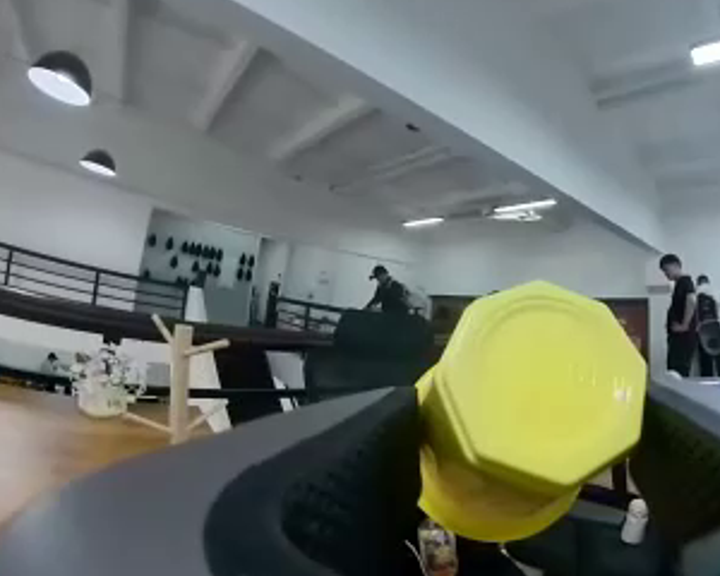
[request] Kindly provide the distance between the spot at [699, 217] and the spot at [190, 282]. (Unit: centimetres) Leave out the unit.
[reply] 955.2
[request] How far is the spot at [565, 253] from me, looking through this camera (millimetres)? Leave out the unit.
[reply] 5755
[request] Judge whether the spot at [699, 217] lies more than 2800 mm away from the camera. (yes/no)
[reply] Yes
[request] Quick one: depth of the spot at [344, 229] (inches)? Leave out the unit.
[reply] 328.9
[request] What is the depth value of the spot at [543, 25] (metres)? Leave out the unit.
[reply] 2.366
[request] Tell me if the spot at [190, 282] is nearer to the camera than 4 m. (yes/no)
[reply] No
